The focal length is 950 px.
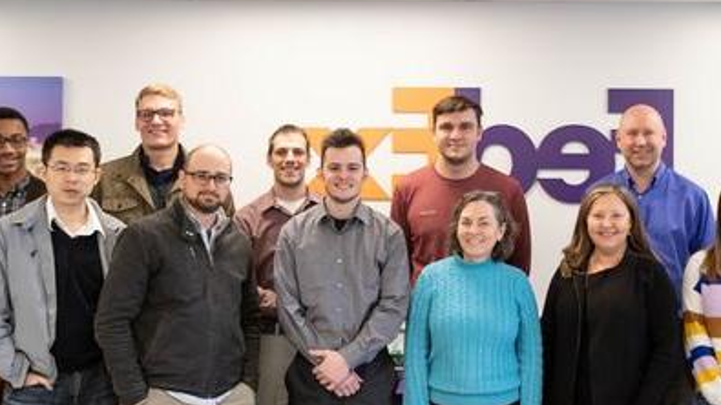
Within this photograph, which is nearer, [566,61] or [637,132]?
[637,132]

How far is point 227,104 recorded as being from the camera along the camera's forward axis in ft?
16.6

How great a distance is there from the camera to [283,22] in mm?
5008

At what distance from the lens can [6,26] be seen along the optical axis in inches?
200

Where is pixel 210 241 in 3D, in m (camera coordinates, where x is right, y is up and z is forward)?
(-0.51, -0.14, 3.36)

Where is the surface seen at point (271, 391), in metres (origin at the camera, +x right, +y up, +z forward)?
(-0.33, -0.72, 3.67)

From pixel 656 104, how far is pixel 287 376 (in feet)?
8.29

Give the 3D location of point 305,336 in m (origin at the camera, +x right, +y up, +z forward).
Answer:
(-0.19, -0.47, 3.34)

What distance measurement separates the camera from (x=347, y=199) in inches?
134

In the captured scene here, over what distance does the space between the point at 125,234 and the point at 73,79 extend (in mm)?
2049

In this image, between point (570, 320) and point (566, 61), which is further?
point (566, 61)

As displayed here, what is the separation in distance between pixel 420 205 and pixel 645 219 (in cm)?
88

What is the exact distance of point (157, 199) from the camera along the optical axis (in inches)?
154

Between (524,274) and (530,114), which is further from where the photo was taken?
(530,114)

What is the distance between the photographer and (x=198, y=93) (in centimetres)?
505

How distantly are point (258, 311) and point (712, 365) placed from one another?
1627 mm

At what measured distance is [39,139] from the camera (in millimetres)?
5044

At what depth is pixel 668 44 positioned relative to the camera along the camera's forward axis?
15.8ft

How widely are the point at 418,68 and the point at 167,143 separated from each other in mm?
1553

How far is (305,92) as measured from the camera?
5011mm

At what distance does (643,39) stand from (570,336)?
223 cm
